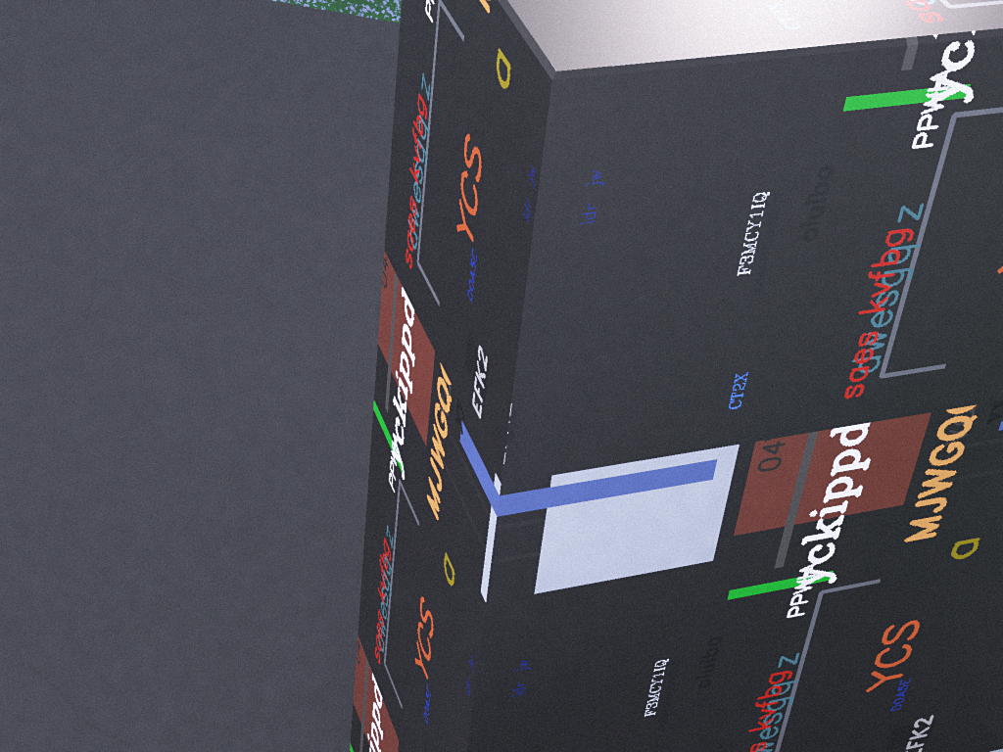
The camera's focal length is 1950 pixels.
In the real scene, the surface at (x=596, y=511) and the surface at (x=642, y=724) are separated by 5.7 centimeters, point to point.
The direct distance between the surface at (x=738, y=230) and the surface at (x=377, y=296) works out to 32.4 centimeters.
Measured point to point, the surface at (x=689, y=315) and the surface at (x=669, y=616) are 6.5 centimeters apart.
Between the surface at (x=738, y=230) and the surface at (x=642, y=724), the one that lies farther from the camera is the surface at (x=642, y=724).
